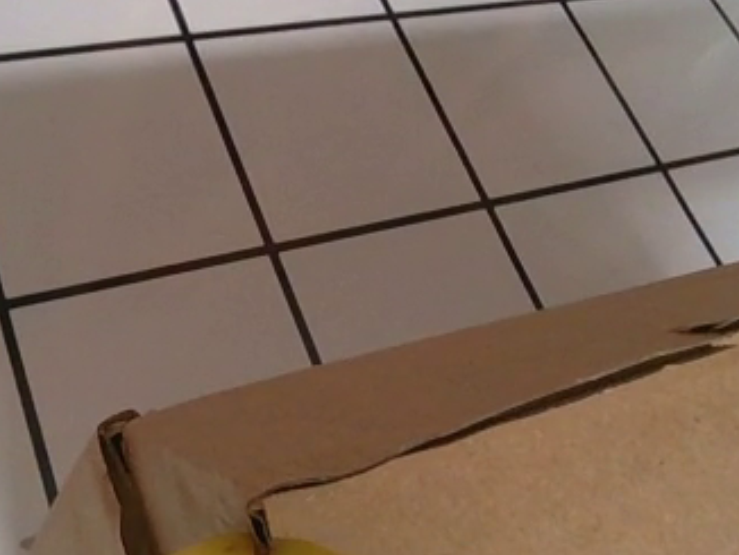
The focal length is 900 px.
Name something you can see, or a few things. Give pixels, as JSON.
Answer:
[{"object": "box", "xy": [583, 483]}]

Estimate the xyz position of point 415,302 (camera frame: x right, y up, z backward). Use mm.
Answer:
(16, -9, -345)

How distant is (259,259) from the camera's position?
32.7 cm

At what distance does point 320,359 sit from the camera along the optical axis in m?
0.319

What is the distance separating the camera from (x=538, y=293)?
0.370 meters

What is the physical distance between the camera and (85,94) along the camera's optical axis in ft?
1.079

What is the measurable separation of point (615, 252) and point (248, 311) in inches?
6.58

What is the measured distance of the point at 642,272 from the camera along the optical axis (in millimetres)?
396

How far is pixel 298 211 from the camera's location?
1.124ft

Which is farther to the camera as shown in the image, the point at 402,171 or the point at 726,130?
the point at 726,130

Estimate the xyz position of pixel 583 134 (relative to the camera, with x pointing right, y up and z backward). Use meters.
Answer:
(0.095, 0.065, -0.421)

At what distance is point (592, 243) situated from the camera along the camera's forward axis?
39.3 cm

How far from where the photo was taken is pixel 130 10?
35.4 cm

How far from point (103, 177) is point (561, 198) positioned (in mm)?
195

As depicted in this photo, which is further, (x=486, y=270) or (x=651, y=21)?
(x=651, y=21)

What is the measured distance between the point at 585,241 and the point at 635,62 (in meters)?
0.119

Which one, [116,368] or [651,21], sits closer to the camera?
[116,368]
